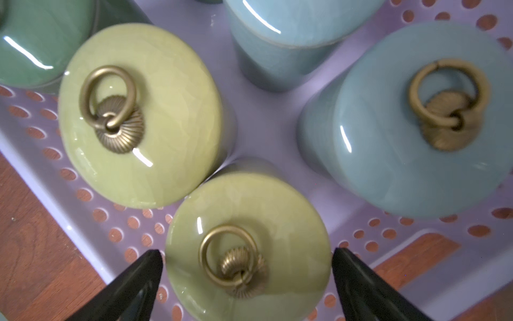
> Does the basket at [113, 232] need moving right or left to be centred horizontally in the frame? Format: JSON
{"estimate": "right"}
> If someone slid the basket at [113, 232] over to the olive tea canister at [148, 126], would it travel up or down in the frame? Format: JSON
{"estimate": "up"}
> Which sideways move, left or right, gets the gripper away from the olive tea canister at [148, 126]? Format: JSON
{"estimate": "right"}
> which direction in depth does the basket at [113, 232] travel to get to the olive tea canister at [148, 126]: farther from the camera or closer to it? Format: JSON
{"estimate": "closer"}
